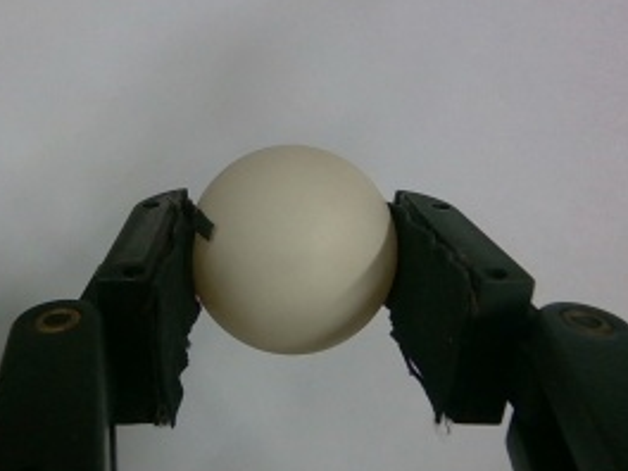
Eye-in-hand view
- What's the distance to pixel 3,189 from the camera position?
- Around 216 mm.
- How distant is pixel 346,405 from pixel 3,189?
- Around 178 mm.
- Check if pixel 303,272 is closer to camera than pixel 346,405. Write 1 for yes and 0 for no.
- 1
- So how far away from us is pixel 491,303 in this picture?
- Around 75 mm.
- which is nearer, pixel 205,239 or pixel 360,400
- Pixel 205,239.
- What's the z-distance of pixel 160,108 from the camera?
- Around 231 mm.
